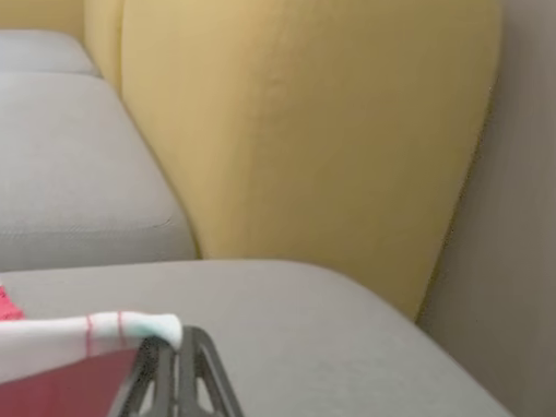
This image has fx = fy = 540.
**Question:** Can you measure the spot at pixel (279, 20) to the spot at pixel (231, 97)? Give it in centimeters. Number only.
**Answer:** 9.9

**Question:** Estimate the true distance between the spot at pixel (315, 158) and the spot at pixel (104, 33). Give it in centimeters. Number only.
**Answer:** 133.6

**Question:** If I'm looking through this camera, how far away is the spot at pixel (126, 131)? Give it in centimeters. Number only.
**Answer:** 104.0

